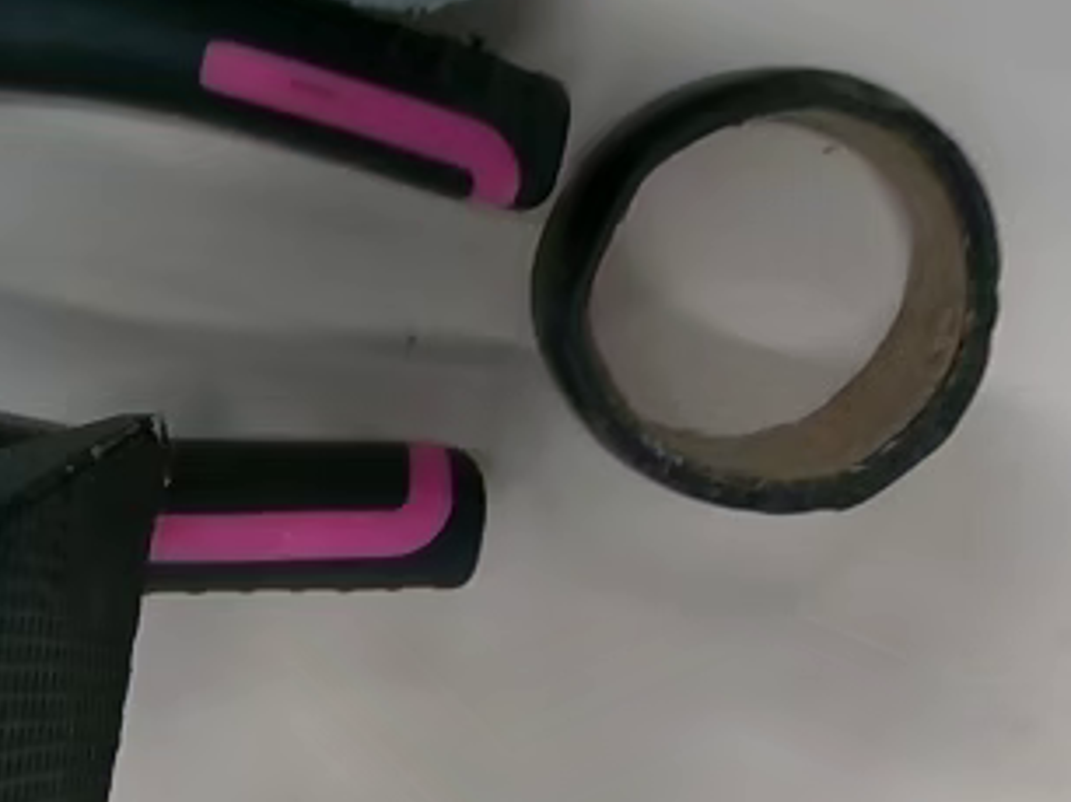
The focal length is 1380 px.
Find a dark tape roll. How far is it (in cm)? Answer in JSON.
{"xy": [820, 460], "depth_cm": 13.5}
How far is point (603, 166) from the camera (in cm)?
12.7
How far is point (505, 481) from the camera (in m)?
0.134
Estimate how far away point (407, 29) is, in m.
0.114
